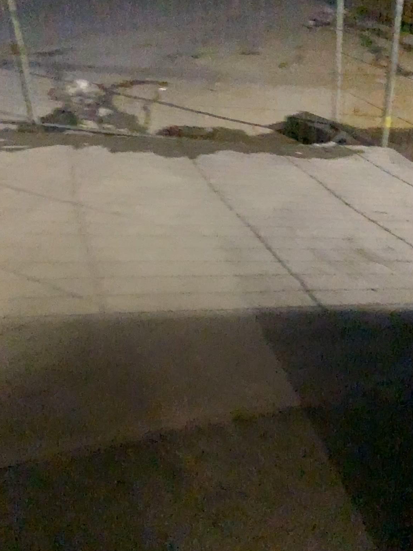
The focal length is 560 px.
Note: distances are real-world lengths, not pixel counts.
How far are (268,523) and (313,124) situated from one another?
348 cm

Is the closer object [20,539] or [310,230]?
[20,539]

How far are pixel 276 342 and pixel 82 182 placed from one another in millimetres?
2577

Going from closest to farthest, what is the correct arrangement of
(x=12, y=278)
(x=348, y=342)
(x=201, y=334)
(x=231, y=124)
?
(x=348, y=342) → (x=201, y=334) → (x=12, y=278) → (x=231, y=124)

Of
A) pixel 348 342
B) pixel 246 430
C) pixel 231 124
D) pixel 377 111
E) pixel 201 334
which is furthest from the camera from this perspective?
pixel 231 124

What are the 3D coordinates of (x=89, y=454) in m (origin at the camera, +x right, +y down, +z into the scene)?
(-0.37, 0.57, 1.79)

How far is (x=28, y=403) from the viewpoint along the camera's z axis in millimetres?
2048

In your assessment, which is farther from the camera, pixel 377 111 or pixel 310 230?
pixel 377 111

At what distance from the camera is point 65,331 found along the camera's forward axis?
2466 mm

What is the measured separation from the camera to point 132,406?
6.48 ft

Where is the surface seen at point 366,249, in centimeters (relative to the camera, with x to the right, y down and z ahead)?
(81, -13, 287)

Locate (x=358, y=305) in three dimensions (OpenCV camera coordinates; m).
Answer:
(0.65, 0.13, 2.41)

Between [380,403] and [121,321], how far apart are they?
45.8 inches

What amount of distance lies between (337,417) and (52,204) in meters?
2.77

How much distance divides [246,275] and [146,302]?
510 mm

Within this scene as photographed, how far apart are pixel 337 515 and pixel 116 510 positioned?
2.03ft

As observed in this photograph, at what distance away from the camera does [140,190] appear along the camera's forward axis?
13.1 feet

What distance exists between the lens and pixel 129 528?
154 centimetres

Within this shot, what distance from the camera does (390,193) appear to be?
3.48 m

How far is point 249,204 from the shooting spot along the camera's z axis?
3.57 metres

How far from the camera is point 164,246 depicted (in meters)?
3.15

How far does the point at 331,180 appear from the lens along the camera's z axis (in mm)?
3790
